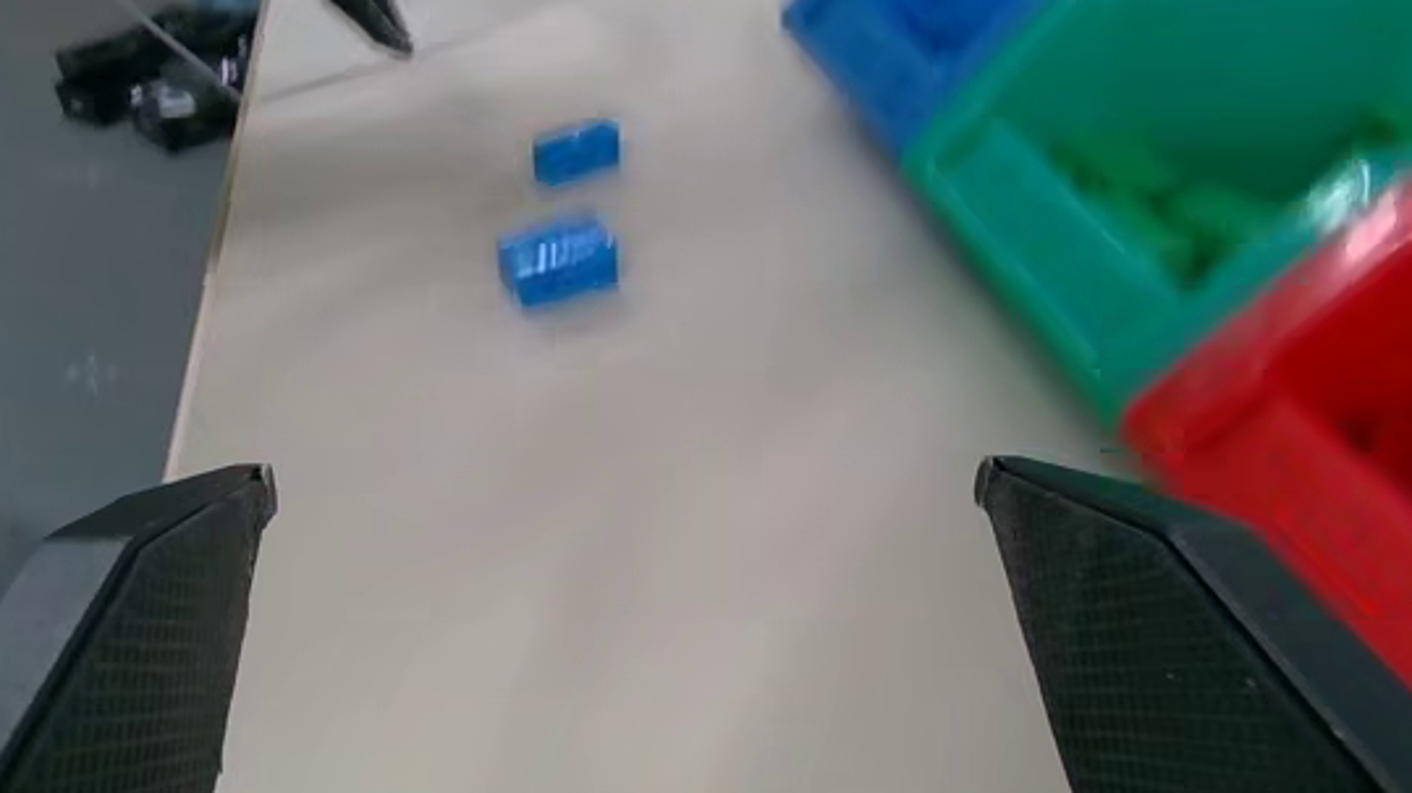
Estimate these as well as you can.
- How about the small blue block at (559, 260), does it exceed 40 millimetres across?
- no
- How long is the small blue block at (559, 260) from one end to the other?
- The true length of the small blue block at (559, 260), not its pixel size, is 34 millimetres.
